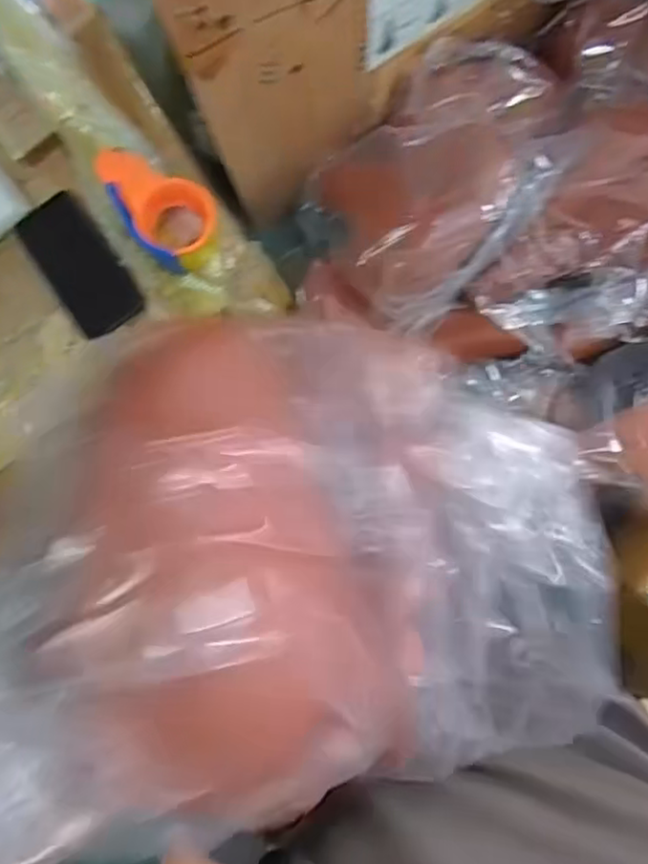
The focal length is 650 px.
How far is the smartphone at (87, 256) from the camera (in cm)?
72.8
